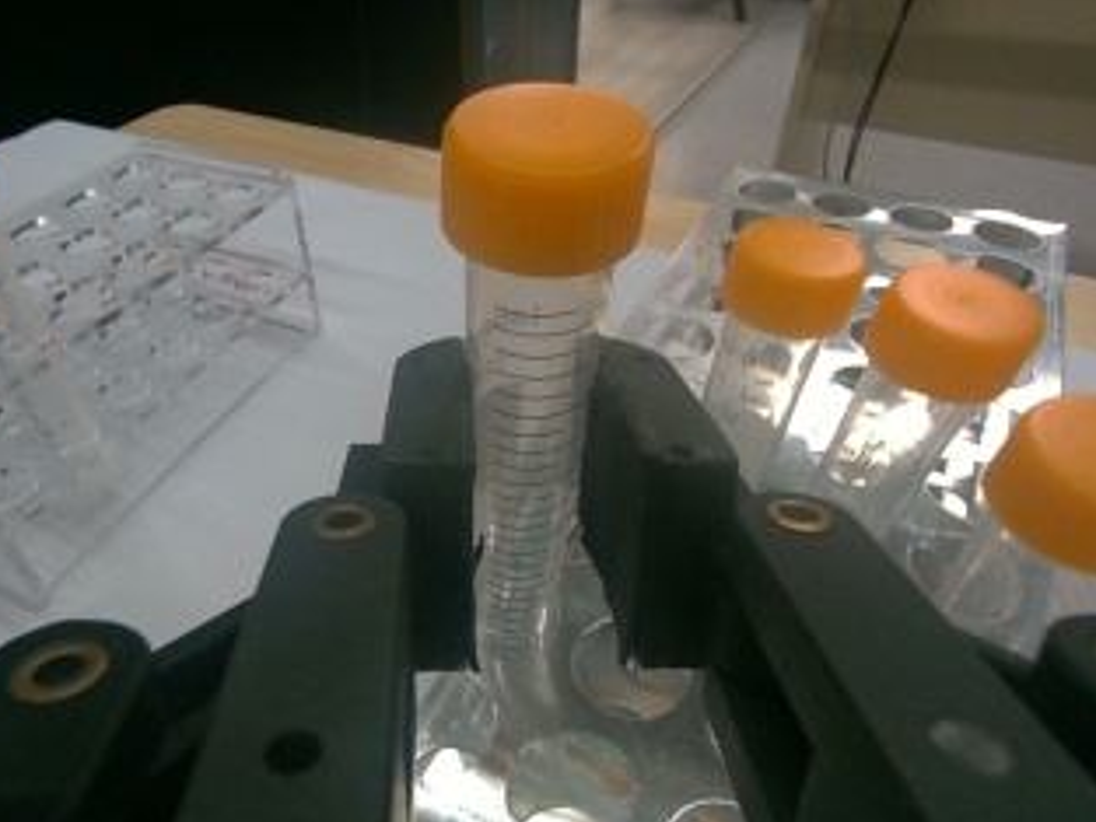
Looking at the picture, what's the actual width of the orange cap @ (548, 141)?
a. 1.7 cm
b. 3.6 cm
a

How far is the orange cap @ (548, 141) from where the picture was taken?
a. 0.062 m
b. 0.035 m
a

